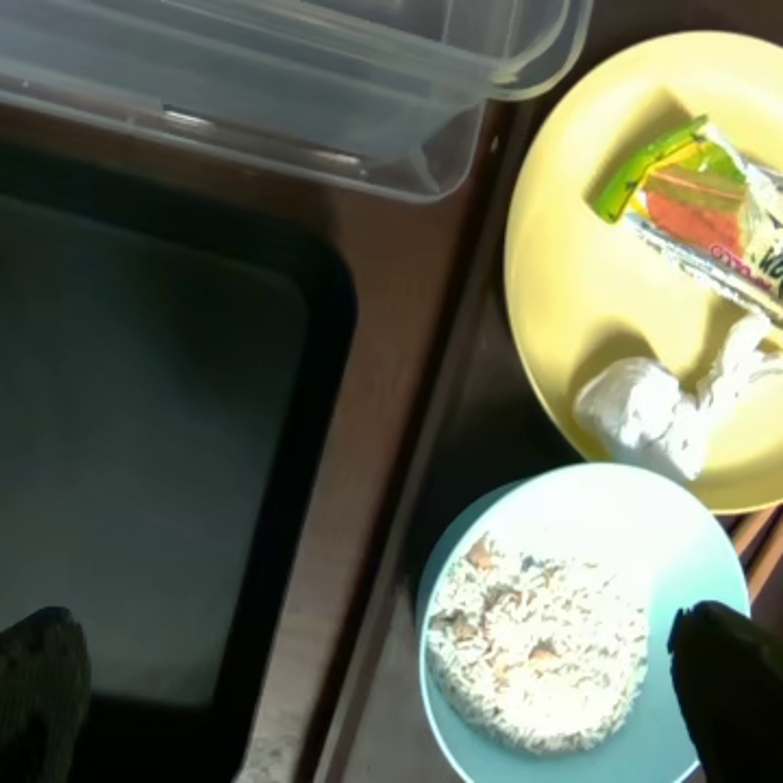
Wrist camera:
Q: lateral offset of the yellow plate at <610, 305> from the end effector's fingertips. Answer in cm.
9.3 cm right.

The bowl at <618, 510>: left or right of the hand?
Right.

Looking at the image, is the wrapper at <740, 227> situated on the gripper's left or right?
Right.

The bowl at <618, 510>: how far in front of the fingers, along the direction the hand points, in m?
0.137 m.

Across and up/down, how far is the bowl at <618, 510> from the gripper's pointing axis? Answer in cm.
8.7 cm right, 7.6 cm down.

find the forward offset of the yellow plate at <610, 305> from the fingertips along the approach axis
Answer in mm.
196 mm.

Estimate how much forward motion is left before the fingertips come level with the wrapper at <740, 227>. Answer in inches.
8.5 in.

